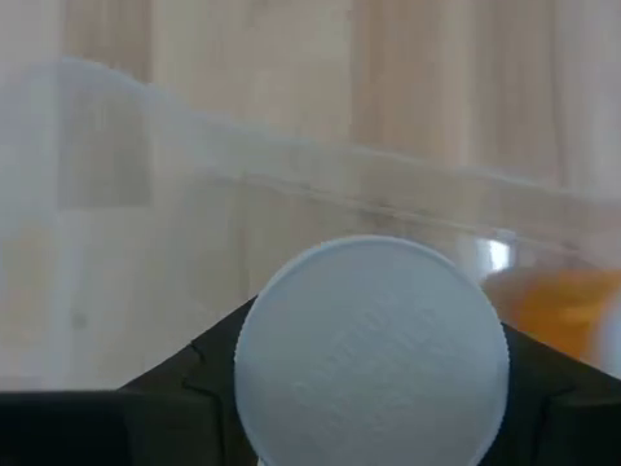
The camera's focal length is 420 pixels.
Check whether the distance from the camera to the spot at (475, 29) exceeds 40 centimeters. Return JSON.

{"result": false}

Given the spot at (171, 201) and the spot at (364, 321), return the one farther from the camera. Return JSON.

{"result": "spot at (171, 201)"}

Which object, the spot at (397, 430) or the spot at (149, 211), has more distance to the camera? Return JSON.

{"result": "spot at (149, 211)"}

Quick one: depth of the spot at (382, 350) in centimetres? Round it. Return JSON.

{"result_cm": 7}

